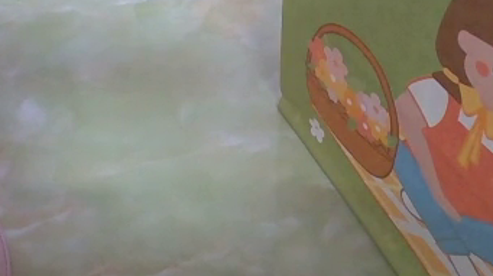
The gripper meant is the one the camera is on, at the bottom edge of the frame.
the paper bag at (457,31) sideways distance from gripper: 0.040 m right
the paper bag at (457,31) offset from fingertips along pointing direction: 0.026 m
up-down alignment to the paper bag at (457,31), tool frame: 0.032 m up
